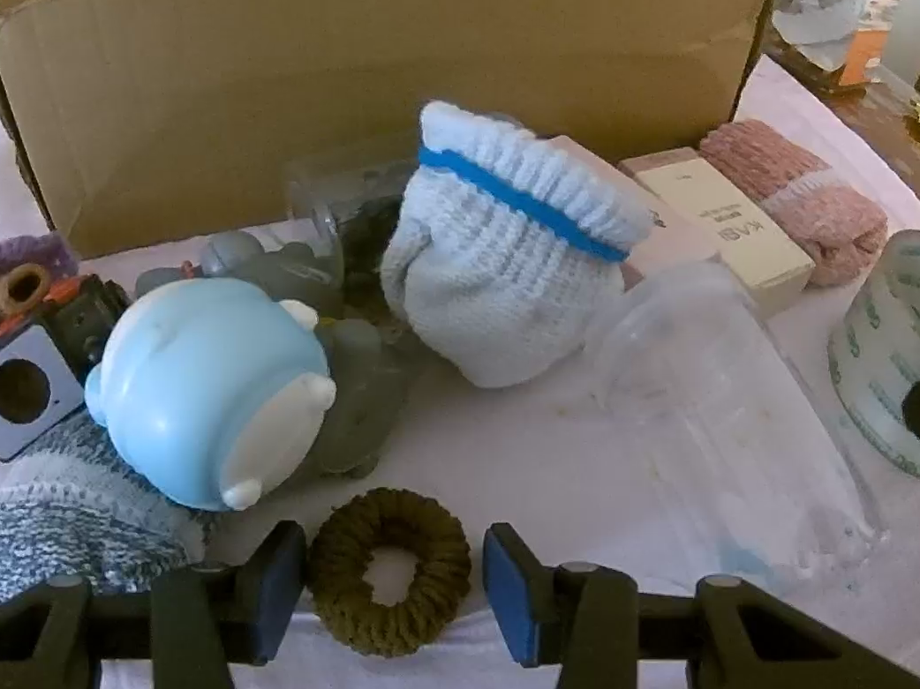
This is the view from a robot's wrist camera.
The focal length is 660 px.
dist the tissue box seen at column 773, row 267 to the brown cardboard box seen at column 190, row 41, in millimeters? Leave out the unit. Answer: 208
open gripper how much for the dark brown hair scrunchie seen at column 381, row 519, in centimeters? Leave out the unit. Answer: 3.7
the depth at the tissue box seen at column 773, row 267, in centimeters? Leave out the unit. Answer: 20.3
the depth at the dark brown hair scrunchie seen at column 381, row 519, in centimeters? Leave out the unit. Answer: 15.3
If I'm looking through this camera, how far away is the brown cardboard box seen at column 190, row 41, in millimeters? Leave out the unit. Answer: 176
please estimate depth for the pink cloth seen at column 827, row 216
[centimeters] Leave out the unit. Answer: 21.0
